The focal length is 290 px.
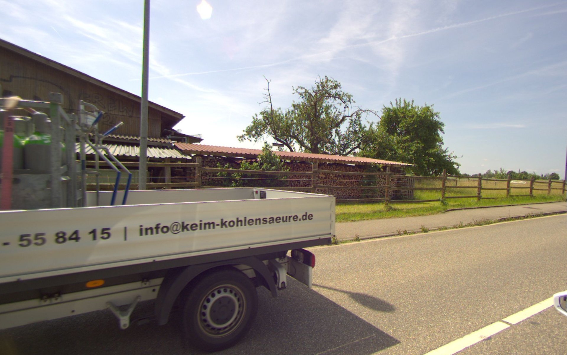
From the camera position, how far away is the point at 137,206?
2381 millimetres

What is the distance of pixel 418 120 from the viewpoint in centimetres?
2678

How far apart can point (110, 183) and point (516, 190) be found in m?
23.8

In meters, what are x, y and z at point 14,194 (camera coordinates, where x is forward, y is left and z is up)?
(1.79, 1.67, -0.09)

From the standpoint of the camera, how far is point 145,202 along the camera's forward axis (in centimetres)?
241

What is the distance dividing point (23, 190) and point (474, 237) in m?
9.01

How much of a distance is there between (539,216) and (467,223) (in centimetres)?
495

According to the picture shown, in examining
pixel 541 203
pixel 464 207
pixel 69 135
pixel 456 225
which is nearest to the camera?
pixel 69 135

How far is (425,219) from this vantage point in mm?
10064

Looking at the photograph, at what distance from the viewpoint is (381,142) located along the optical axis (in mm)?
21442

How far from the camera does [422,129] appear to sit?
25524 millimetres

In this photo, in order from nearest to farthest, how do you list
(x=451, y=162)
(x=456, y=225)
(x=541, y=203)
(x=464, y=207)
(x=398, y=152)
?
(x=456, y=225)
(x=464, y=207)
(x=541, y=203)
(x=398, y=152)
(x=451, y=162)

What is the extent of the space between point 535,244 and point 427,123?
20853 millimetres

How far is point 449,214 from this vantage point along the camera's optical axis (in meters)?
11.4

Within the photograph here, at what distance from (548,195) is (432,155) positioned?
8.02 m

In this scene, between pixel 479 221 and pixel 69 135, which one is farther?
pixel 479 221

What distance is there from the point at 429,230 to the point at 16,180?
8.89 meters

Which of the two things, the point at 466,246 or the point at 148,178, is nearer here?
the point at 148,178

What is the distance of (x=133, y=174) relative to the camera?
7.91ft

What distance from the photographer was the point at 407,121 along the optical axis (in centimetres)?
2597

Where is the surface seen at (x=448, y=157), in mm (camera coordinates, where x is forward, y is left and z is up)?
(25295, -14168, 1855)

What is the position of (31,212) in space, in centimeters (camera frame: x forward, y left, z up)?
(188, 164, -20)
